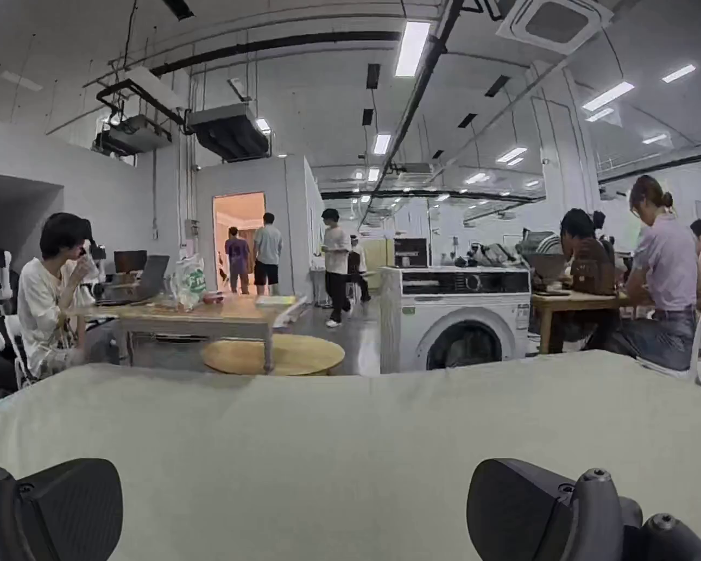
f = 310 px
Point (300, 127) appears at a camera distance of 7.45 meters.
Straight-line distance, point (525, 442) to point (107, 172): 6.19 meters.
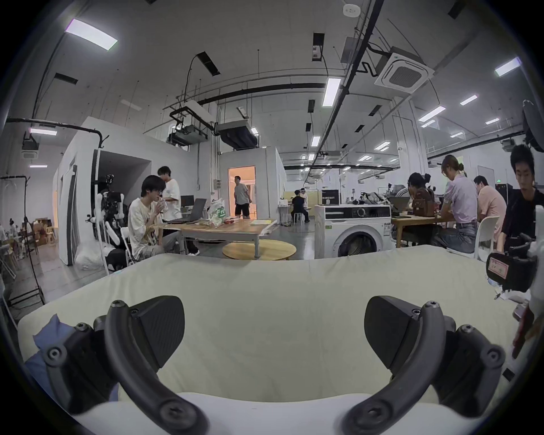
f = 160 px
Point (304, 215) appears at a camera distance of 6.26 meters.
Straight-line distance, point (304, 215) to point (402, 278): 5.82 meters.
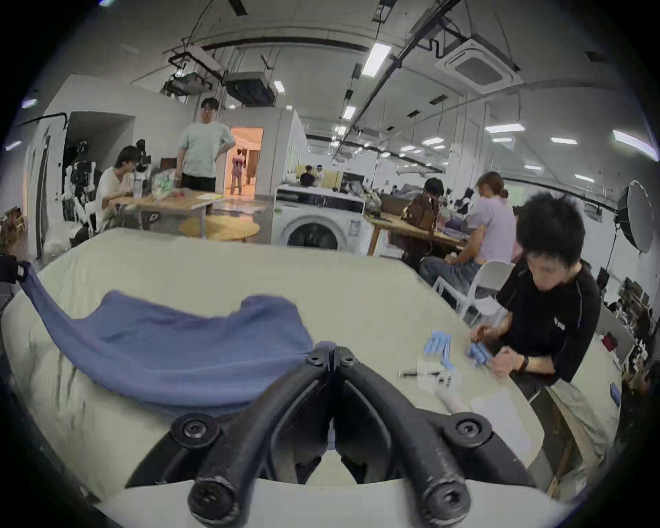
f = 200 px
Point (339, 112) appears at a camera distance of 6.05 meters.
Straight-line distance, point (248, 322) to point (392, 179): 8.04 meters.
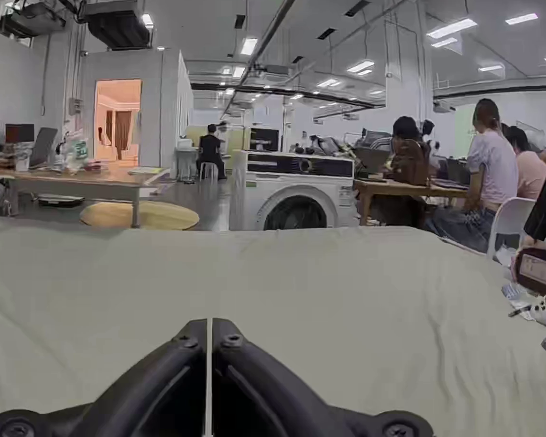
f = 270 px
Point (350, 70) appears at a camera distance of 7.43 meters.
Straight-line distance, point (123, 99) to point (350, 70): 6.55 meters.
